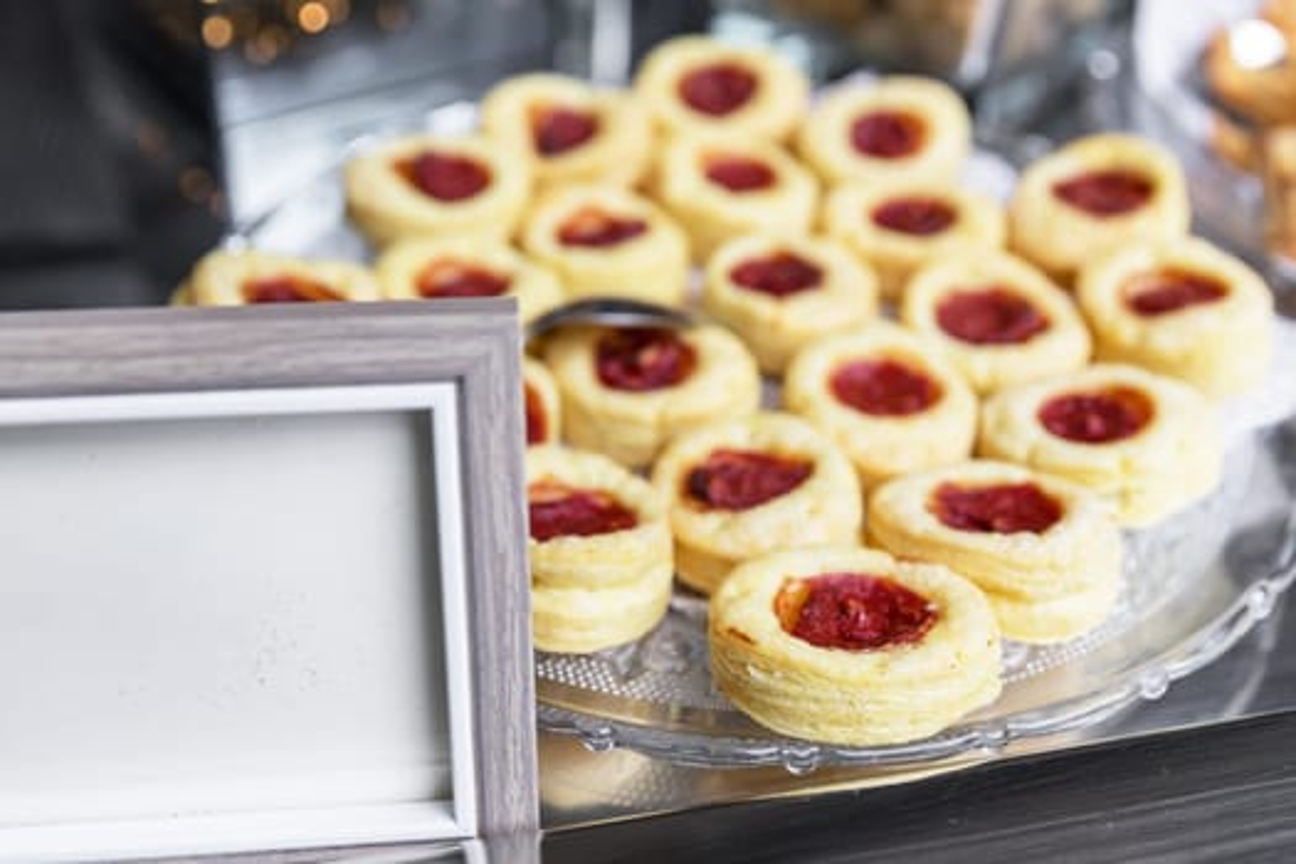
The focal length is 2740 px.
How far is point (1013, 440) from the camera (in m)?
0.589
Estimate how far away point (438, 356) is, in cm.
44.8
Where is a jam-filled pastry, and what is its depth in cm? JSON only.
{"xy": [852, 645], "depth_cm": 51.5}
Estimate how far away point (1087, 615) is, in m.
0.549
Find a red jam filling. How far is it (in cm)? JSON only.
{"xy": [852, 610], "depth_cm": 52.2}
